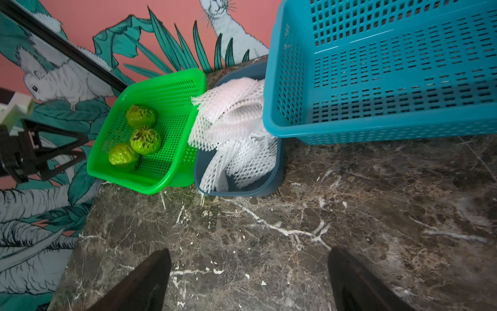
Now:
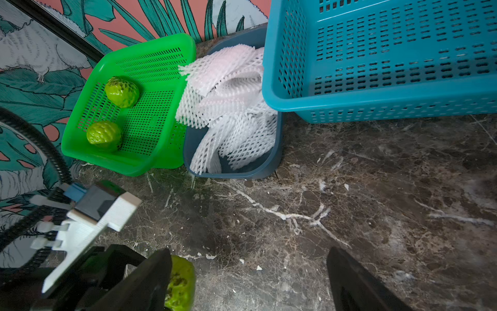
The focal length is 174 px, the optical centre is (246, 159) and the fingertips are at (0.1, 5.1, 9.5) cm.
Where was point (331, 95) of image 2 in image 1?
[326, 123]
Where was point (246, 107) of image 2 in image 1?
[249, 132]
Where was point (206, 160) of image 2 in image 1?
[214, 179]
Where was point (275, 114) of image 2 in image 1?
[276, 138]
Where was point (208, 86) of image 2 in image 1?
[216, 114]
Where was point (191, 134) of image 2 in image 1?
[201, 156]
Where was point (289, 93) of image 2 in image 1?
[287, 119]
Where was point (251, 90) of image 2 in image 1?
[253, 117]
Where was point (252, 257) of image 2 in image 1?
[257, 272]
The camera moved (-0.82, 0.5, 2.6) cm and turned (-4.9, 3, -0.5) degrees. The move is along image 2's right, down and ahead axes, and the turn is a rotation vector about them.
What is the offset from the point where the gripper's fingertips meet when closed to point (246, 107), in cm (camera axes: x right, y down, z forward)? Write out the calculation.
Match in image 1: (249, 132)
Lens distortion: small, but non-square pixels can throw off triangulation
Estimated depth ≈ 22.9 cm
Right of the camera ≈ 0.0 cm
Down from the camera ≈ -6.4 cm
Offset = (right, down, depth) − fingertips = (0.0, -6.4, 22.9) − (0.1, 5.1, 9.5) = (-0.1, -11.5, 13.4) cm
Between the fingers? no
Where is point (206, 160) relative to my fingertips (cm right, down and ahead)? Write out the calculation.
Match in image 1: (214, 179)
Lens distortion: small
Corrected for the turn = (214, 179) rotated by (4.9, -3, 0.5) degrees = (205, 164)
Shift in y = 164 − 160 = 4 px, too small to triangulate
Estimated depth ≈ 25.6 cm
Right of the camera = (x − centre x) × depth / focal length = (206 − 246) × 25.6 / 174 = -5.9 cm
Down from the camera = (y − centre y) × depth / focal length = (160 − 159) × 25.6 / 174 = 0.1 cm
Offset = (right, down, depth) − fingertips = (-5.9, 0.1, 25.6) − (0.1, 5.1, 9.5) = (-6.0, -5.0, 16.1) cm
Between the fingers? no
